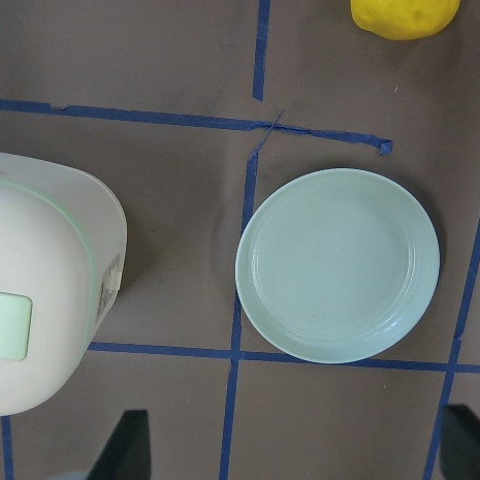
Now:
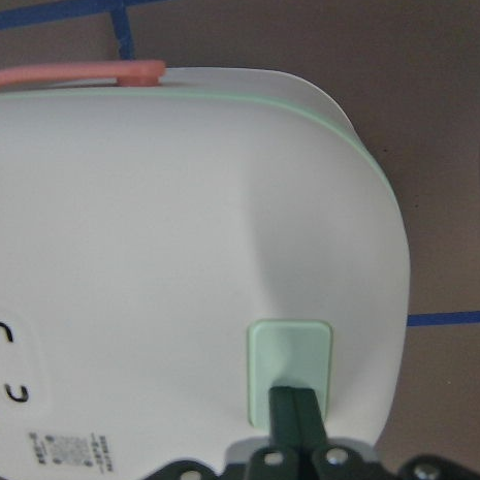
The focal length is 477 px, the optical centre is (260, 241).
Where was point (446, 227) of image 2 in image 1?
[188, 287]
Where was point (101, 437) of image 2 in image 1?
out of view
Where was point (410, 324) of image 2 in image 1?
[162, 353]
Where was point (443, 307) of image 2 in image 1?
[185, 343]
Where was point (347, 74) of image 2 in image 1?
[132, 180]
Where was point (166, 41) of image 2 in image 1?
[19, 136]
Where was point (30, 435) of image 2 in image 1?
out of view
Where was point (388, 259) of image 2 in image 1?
[68, 273]
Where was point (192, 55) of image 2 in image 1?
[35, 147]
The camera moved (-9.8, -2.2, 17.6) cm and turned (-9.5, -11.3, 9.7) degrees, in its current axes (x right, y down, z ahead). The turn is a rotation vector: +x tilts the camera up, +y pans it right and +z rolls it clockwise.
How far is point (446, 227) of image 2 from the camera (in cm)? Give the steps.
In image 1: (188, 287)
Lens distortion: small
With the camera's turn undone = (188, 287) rotated by (9.5, 11.3, -9.7) degrees = (284, 211)
Shift in x = 284 − 446 = -162 px
Pixels from centre = 284 − 260 = 24 px
Depth = (focal length × move right − pixels from centre × move ahead) ÷ shift = (477 × (-9.8) − 24 × 17.6) ÷ (-162) = (-4674.6 − 422.4) ÷ (-162) = -5097 ÷ (-162) = 31.5 cm
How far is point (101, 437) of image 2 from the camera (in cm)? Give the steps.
In image 1: out of view, so can't triangulate
Estimated depth ≈ 16.9 cm
